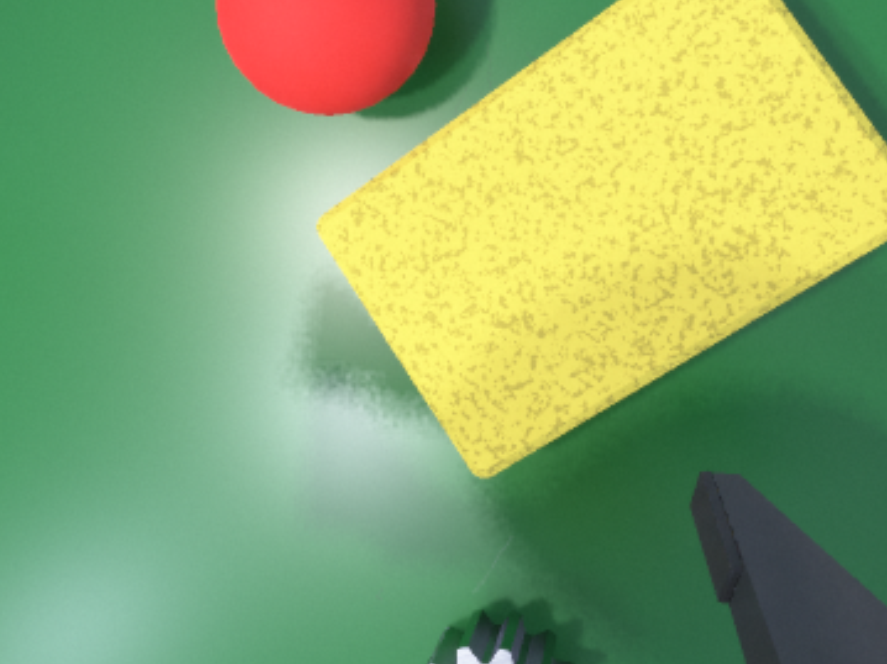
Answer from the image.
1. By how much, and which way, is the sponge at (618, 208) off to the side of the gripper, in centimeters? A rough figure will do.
5 right
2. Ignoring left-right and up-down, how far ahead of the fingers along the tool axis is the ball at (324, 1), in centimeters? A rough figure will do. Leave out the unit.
7
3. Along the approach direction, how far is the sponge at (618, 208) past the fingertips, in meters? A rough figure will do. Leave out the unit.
0.05
